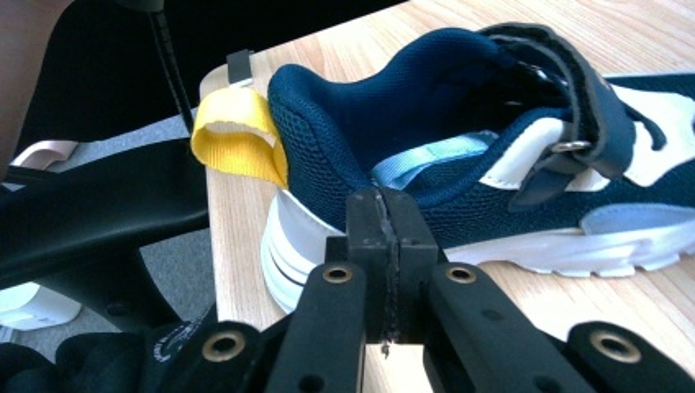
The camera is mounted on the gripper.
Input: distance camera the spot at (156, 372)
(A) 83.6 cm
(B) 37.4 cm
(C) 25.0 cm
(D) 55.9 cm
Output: (C)
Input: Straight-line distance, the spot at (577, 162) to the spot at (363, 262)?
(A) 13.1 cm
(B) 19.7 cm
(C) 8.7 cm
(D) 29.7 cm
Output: (C)
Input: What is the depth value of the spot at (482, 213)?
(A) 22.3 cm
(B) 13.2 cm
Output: (B)
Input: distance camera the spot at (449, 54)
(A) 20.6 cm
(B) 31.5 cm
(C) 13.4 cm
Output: (C)
